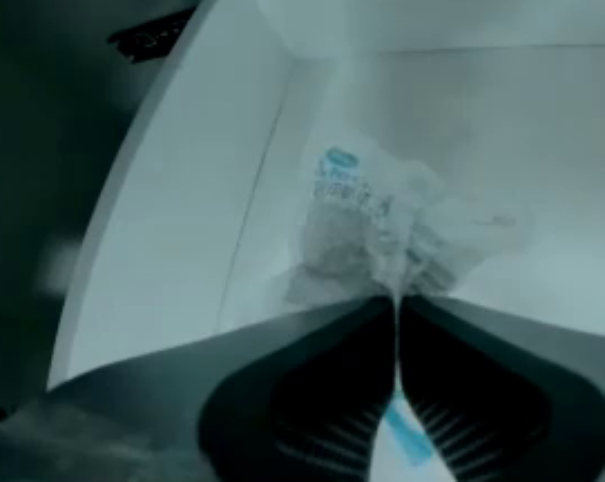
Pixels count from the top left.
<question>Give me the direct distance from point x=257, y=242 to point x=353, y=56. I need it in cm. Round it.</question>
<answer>~13 cm</answer>
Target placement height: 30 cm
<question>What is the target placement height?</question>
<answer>30 cm</answer>
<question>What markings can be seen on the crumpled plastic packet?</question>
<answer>Blue printing and a blue oval</answer>
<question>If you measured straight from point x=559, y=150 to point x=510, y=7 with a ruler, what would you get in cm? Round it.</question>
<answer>~8 cm</answer>
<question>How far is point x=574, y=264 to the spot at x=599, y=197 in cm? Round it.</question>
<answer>~3 cm</answer>
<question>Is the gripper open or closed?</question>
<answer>The gripper's fingertips are closed together.</answer>
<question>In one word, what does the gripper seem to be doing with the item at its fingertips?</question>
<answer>Grasping</answer>
